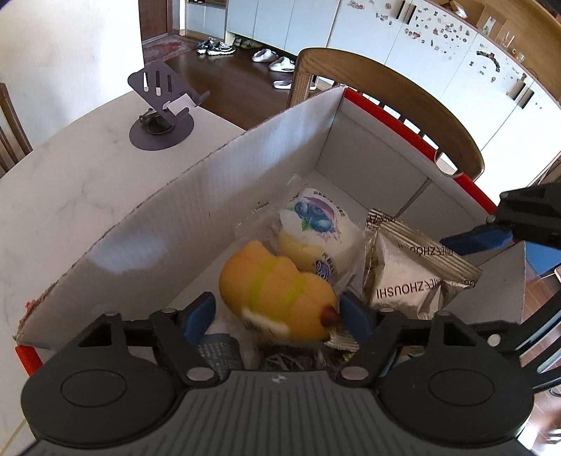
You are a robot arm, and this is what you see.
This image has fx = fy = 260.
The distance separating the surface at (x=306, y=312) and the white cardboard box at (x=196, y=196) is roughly 8.5 centimetres.
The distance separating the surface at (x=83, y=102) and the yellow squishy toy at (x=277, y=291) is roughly 110.8 centimetres.
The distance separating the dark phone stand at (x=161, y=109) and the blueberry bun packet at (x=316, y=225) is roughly 19.3 centimetres.
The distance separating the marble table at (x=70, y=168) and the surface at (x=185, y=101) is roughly 16.4 centimetres.
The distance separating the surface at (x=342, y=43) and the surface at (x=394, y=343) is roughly 188.9 centimetres.
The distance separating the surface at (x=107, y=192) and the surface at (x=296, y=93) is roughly 46.6 centimetres.
